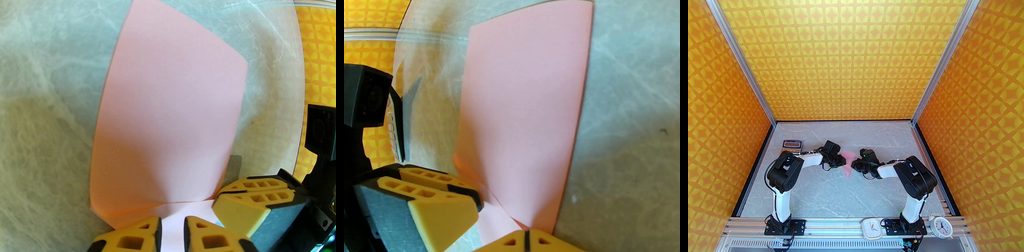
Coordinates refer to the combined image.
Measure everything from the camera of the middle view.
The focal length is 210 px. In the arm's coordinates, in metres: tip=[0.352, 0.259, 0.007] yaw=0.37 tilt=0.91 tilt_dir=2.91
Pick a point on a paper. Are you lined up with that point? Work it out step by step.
Paper: at (523, 112)
Spot straight below the gripper: (534, 229)
Offset right in the picture ~ -0.006 m
Offset up in the picture ~ 0.056 m
Picture right, in the arm's axes = (cos(yaw), sin(yaw)) = (cos(0.37), sin(0.37)) = (0.932, 0.362)
Picture up, in the arm's axes = (-sin(yaw), cos(yaw)) = (-0.362, 0.932)
Move = offset right * picture right + offset up * picture up = -0.006 * (0.932, 0.362) + 0.056 * (-0.362, 0.932) = (-0.026, 0.050) m
Goal = tip + move = (0.352, 0.259) + (-0.026, 0.050) = (0.326, 0.309) m
Length of the move = sqrt((-0.026)**2 + 0.050**2) = 0.056 m
Lined up (within 0.02 m)? 0.056 >= 0.02, so no
